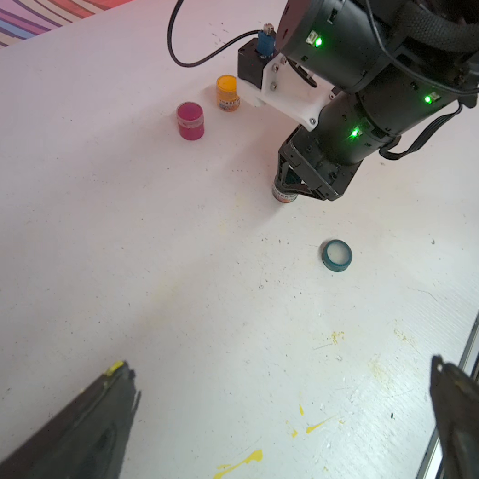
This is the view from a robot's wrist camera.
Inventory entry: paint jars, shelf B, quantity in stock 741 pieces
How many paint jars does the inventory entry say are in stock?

741 pieces

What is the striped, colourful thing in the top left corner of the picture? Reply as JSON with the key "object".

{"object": "a surface or sheet with a colourful striped pattern"}

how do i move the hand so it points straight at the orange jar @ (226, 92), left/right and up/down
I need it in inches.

Go 2.9 inches to the left and 0.9 inches up.

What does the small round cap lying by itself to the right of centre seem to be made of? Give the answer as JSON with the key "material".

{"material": "plastic"}

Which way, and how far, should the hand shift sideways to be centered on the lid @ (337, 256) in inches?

Close to 2.6 inches to the right.

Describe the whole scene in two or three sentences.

A black robot arm with glowing green lights reaches down over a white work surface and holds a small container in its gripper. A few small round containers and a loose round cap sit on the surface, which has yellow marks on it. The dark fingers of another gripper show at the bottom corners.

